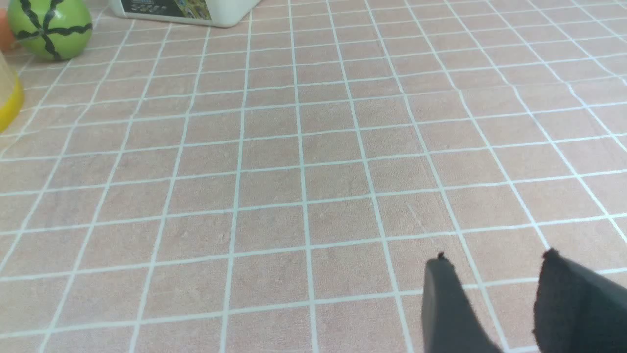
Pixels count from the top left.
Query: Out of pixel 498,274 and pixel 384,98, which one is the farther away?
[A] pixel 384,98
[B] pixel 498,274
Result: A
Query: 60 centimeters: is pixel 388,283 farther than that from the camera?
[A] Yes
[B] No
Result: B
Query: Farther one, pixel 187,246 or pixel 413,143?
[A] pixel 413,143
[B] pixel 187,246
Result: A
